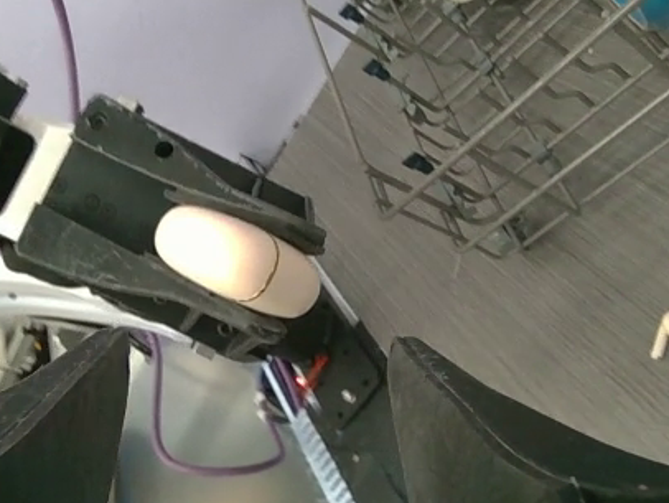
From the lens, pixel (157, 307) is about 0.26 metres away.
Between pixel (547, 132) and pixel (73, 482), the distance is 0.46 metres.
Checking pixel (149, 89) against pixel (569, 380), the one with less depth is pixel (569, 380).
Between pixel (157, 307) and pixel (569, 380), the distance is 0.30 metres.
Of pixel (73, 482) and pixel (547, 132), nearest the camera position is pixel (73, 482).
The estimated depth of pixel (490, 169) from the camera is 0.52 metres.
